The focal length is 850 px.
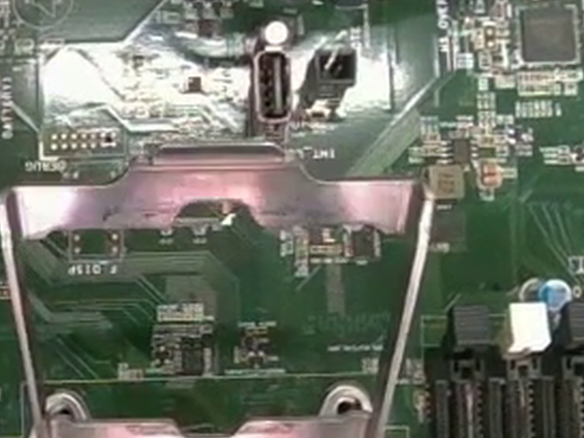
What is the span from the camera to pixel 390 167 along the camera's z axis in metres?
0.176

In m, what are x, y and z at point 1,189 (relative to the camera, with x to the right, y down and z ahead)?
(-0.058, -0.006, 0.164)

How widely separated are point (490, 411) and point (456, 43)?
0.242 feet

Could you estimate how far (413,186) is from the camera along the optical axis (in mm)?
174

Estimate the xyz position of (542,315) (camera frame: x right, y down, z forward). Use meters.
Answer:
(0.043, 0.017, 0.156)

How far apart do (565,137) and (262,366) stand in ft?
0.251

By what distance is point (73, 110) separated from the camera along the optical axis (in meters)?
0.170

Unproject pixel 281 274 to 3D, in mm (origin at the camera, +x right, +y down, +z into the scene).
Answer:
(-2, 11, 169)

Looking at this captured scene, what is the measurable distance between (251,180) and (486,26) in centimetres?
5.8

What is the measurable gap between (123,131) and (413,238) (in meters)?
0.061

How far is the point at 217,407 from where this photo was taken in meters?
0.163

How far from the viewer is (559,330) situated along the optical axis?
0.162 metres

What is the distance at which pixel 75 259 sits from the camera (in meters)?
0.164

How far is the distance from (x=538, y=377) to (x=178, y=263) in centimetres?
7.2

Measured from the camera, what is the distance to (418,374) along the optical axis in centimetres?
16.9

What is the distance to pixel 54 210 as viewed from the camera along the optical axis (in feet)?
0.531

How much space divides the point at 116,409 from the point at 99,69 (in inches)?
2.69

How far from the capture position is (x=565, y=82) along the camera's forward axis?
0.184 m
